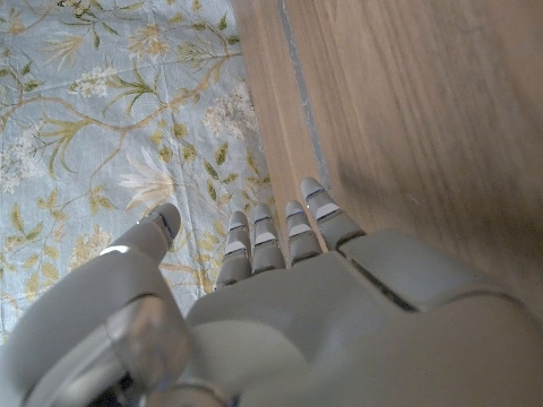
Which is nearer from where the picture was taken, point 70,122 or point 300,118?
point 300,118

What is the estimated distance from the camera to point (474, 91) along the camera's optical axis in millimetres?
107

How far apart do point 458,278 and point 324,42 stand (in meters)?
0.190

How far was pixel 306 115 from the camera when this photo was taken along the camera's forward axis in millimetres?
268

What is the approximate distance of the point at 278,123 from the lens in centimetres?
37.0

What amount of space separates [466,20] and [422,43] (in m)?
0.019

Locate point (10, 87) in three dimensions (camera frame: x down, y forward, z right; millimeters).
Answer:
(-225, 450, -545)

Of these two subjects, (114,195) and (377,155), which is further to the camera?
(114,195)

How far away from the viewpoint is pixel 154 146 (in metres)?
0.458

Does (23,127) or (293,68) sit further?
(23,127)

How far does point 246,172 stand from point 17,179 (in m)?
0.428

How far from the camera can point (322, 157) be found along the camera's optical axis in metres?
0.247

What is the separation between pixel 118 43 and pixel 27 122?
24.2 centimetres

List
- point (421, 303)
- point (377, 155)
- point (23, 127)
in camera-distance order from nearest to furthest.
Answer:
point (421, 303) → point (377, 155) → point (23, 127)

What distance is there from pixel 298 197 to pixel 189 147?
0.249 m

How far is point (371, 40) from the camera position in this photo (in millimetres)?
153

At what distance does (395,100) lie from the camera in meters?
0.145

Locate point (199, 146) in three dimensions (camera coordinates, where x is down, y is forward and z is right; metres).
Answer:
(-0.103, 0.478, -0.143)

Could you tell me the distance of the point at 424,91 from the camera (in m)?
0.127

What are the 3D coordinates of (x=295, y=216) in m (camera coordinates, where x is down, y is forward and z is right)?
(0.008, 0.162, 0.014)

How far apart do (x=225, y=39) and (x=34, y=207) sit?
49.1 cm

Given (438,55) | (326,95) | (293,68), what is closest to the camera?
(438,55)

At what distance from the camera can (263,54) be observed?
386 millimetres
